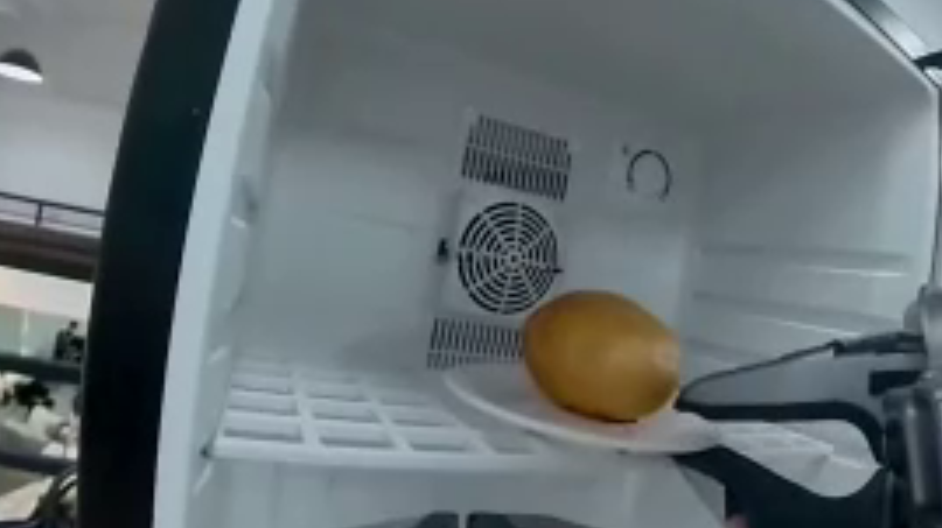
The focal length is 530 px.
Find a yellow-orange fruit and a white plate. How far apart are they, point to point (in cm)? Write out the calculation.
Yellow-orange fruit: at (604, 358), depth ≈ 25.3 cm
White plate: at (513, 407), depth ≈ 24.9 cm
Difference in the image plane ≈ 5.1 cm
Depth difference = 25.3 - 24.9 = 0.4 cm
Total distance = √(difference in the image plane² + depth difference²) = √(5.1² + 0.4²) = 5.1 cm
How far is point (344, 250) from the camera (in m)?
0.351
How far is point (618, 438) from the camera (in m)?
0.208
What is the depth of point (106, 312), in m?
0.121
